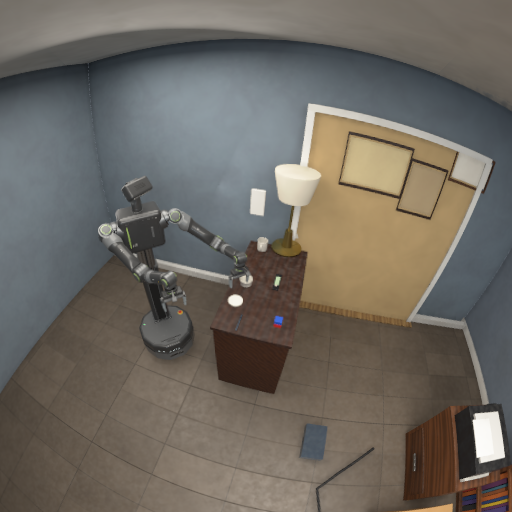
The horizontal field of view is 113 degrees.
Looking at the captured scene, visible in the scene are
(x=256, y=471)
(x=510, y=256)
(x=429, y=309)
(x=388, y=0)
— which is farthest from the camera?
(x=429, y=309)

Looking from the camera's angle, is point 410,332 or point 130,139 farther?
point 410,332

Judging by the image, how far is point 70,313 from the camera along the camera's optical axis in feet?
8.247

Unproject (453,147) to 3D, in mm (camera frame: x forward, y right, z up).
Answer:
(1557, 1615, 887)

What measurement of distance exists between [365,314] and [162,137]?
3000 millimetres

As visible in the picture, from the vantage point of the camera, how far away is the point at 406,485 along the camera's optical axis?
127.3 centimetres

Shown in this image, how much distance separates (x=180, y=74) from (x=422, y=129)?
2204mm

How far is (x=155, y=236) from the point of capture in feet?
5.199

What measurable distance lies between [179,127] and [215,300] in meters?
1.916

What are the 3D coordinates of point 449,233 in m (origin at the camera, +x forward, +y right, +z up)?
(2.010, 1.865, 0.217)

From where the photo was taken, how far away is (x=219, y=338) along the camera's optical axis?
1.706 metres

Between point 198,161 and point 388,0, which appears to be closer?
point 388,0

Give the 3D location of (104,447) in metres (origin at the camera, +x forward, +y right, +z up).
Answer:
(1.471, -1.254, -1.585)

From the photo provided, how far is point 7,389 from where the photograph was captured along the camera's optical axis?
155.7 centimetres

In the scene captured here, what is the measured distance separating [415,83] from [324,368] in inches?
106.21

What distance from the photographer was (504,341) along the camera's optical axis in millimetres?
1791

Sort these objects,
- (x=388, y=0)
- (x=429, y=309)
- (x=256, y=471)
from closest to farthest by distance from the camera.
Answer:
(x=388, y=0), (x=256, y=471), (x=429, y=309)

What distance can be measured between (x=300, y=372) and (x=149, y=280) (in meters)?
1.677

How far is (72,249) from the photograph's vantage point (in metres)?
2.589

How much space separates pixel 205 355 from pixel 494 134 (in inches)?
136.97

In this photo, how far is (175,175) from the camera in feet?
8.459

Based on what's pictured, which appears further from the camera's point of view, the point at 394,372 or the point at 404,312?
the point at 404,312

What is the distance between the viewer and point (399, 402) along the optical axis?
196.3 cm
